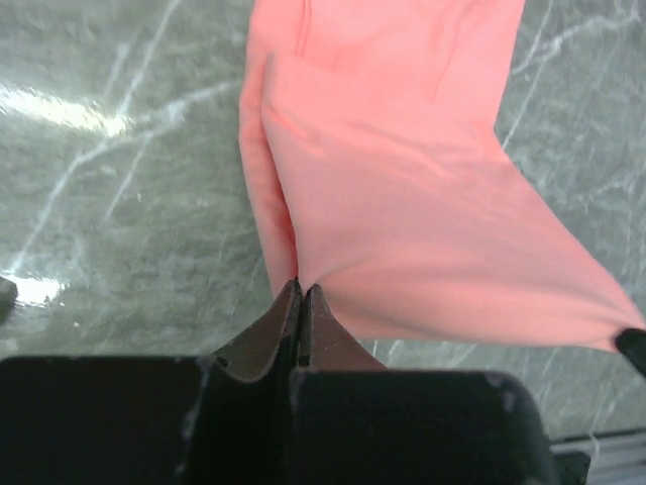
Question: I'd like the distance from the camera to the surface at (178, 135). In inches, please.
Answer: 10 in

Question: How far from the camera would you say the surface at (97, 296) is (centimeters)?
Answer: 25 cm

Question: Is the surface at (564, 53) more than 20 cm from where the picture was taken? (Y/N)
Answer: Y

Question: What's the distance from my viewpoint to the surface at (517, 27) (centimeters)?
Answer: 37 cm

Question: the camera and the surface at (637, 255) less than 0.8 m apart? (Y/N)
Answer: Y

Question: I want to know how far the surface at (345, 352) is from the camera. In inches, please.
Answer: 3 in

